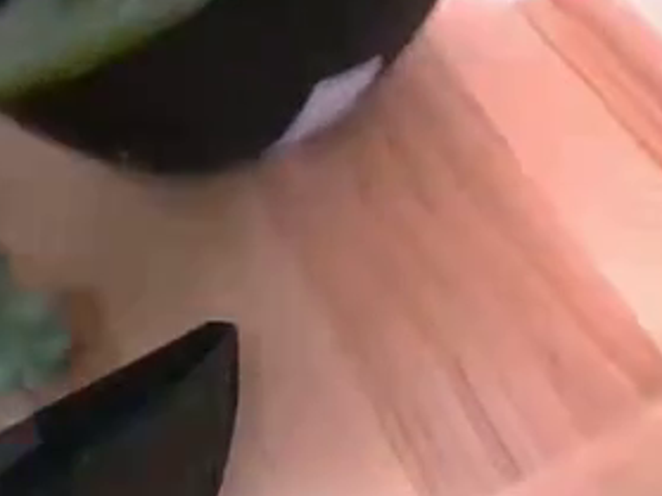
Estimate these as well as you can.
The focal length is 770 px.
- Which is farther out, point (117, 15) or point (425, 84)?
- point (425, 84)
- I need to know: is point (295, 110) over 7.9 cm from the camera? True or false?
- true
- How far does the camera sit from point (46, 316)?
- 11.2 cm
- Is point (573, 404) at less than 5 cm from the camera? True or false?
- false
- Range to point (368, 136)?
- 13.0 cm
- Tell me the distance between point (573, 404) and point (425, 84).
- 6.2 cm
